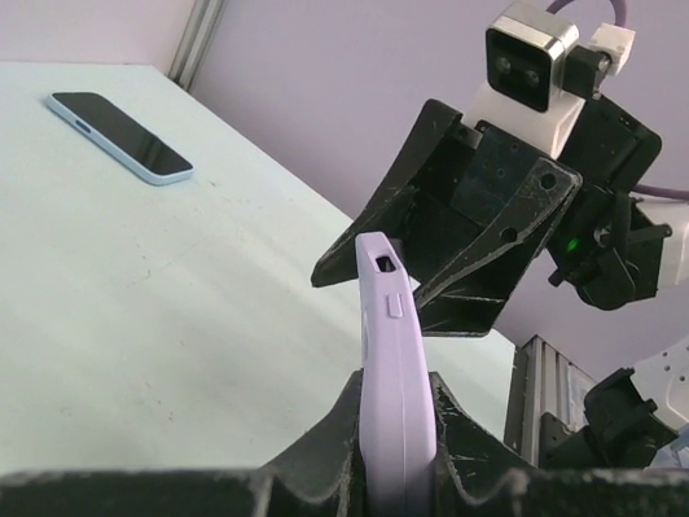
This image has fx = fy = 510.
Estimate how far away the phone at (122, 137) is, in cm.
54.8
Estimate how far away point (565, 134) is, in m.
0.276
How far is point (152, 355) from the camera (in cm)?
39.2
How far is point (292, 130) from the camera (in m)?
0.825
